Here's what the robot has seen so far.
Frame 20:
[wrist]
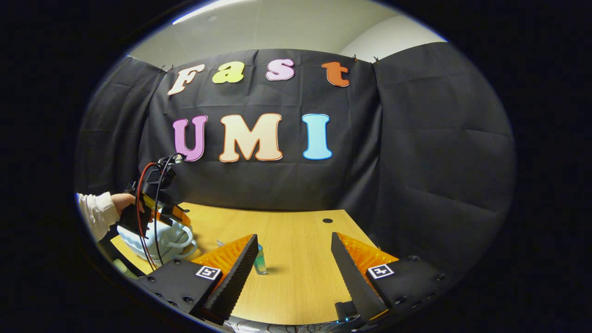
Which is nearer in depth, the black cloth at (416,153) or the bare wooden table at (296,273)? The bare wooden table
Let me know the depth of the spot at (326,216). 82.9 centimeters
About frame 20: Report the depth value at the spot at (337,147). 88.4 centimeters
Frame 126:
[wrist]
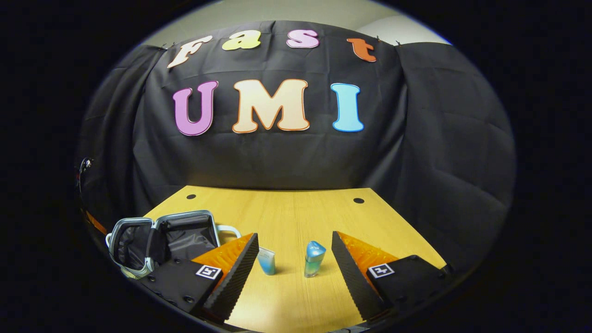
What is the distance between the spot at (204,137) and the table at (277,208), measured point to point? 54.7 centimeters
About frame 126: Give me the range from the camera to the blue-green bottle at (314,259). 24.6 centimeters
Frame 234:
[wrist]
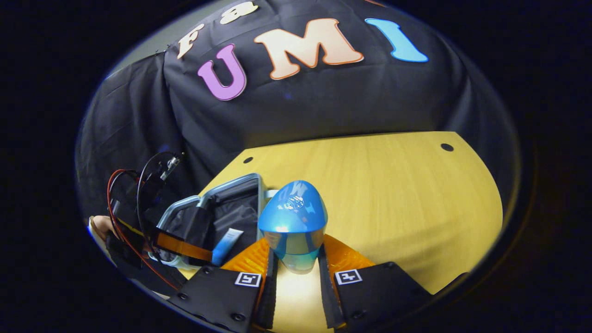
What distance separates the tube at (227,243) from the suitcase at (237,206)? 14.6 centimeters
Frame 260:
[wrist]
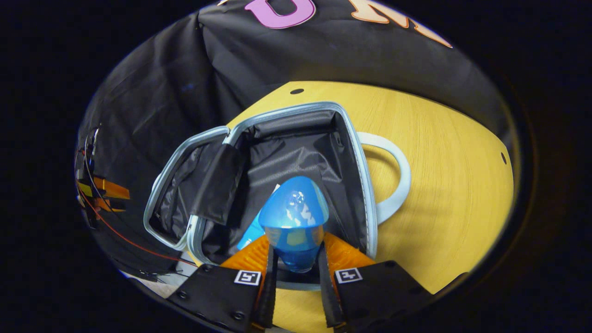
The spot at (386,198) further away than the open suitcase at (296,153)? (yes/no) No
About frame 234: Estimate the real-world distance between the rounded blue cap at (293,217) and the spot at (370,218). 28.4 centimeters
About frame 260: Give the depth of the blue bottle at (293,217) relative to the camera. 7.6 centimeters
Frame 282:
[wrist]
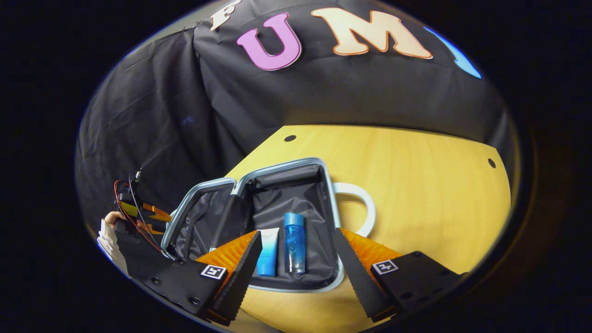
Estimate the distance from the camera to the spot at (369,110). 47.7 centimeters
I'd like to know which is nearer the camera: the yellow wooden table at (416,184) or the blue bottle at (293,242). The blue bottle
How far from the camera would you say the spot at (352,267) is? 8.2 centimeters
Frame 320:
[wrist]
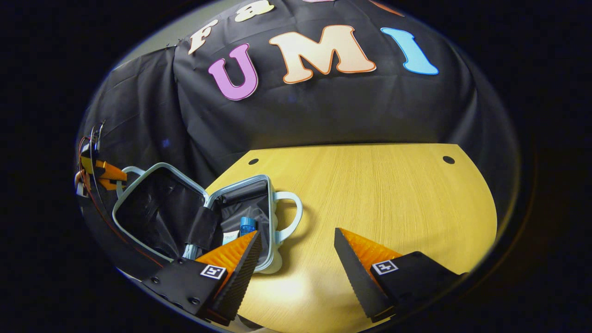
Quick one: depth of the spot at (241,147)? 85.3 centimeters
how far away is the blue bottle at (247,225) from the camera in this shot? 34.4 centimeters
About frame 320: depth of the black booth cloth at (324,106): 54.6 centimeters
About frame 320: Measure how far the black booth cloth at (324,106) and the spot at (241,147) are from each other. 55.1 centimeters
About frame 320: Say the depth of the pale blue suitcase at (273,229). 28.4 centimeters
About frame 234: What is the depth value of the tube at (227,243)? 29.9 centimeters
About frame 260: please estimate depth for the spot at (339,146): 24.8 centimeters
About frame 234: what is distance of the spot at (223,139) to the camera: 82.3 centimeters
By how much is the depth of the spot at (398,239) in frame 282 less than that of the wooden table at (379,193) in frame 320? 15.9 centimeters
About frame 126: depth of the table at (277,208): 63.1 centimeters
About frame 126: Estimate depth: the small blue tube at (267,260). 25.9 centimeters
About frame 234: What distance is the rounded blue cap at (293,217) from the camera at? 7.4 centimeters
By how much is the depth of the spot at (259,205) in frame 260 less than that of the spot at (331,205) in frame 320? 14.4 centimeters
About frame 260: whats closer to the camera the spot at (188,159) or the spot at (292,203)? The spot at (292,203)
